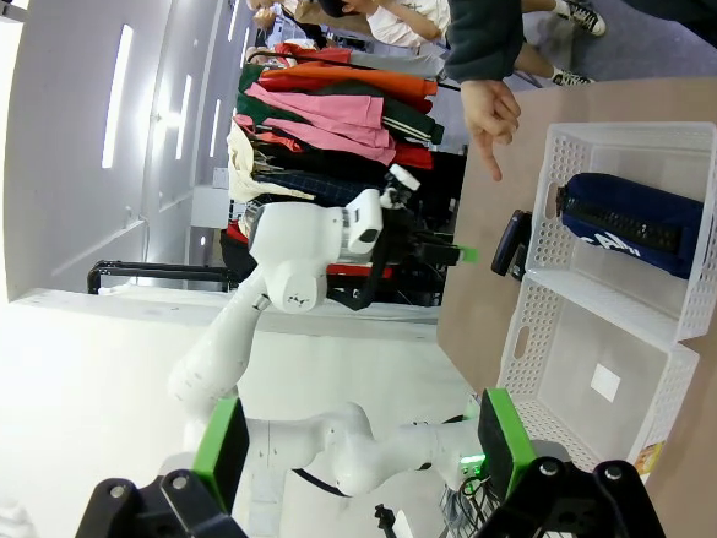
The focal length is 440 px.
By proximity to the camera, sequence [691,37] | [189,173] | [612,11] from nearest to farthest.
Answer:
[691,37], [612,11], [189,173]

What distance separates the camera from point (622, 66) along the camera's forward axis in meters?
1.47

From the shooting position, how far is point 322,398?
6.858ft

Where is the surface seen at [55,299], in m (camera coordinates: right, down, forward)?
(-1.512, 0.147, 1.856)

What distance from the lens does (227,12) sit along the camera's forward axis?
5535mm

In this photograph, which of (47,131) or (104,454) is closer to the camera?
(104,454)

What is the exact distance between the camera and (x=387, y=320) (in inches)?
90.83

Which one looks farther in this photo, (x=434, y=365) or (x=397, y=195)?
(x=434, y=365)

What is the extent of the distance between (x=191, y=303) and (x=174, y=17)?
3410 mm

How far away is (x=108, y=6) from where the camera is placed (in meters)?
2.40

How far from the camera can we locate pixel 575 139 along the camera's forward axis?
0.56m

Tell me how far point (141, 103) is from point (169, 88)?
0.81 meters

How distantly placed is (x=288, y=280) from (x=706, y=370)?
55.2 cm

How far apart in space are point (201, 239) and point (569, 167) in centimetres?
595.2

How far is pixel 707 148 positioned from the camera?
0.35 meters

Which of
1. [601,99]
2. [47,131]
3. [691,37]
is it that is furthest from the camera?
[47,131]

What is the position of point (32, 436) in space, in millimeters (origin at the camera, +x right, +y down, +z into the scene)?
(-1767, 901, 1815)

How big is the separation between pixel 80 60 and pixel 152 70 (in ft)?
4.74

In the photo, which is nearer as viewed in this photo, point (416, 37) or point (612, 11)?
point (612, 11)

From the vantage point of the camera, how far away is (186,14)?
4174mm

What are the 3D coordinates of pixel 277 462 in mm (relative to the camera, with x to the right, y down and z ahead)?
(-175, 419, 889)

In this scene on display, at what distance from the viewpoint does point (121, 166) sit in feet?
10.72

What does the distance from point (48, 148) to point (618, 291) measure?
2757mm
